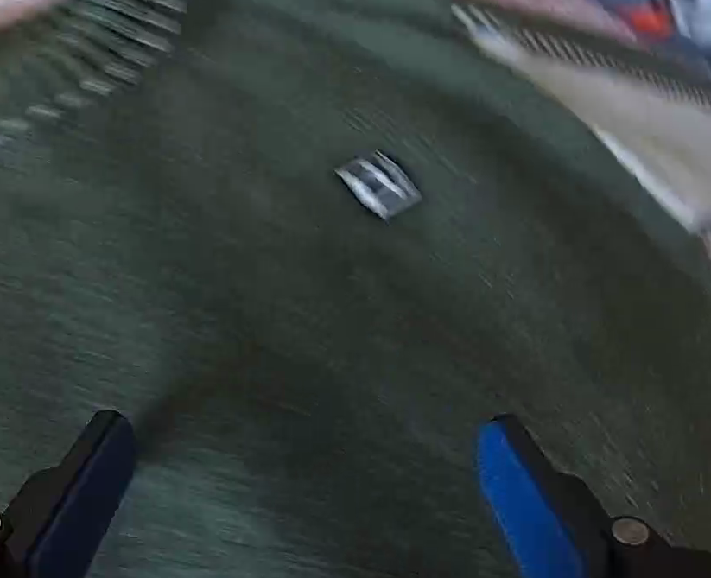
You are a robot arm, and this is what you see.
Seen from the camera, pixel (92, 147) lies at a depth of 0.154 m.
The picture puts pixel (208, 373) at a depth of 0.130 m.
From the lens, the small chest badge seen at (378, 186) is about 0.169 m away.
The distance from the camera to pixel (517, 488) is 0.095 m.
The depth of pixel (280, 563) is 0.112 m.
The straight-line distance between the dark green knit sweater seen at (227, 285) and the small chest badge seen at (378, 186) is 0.059 m.
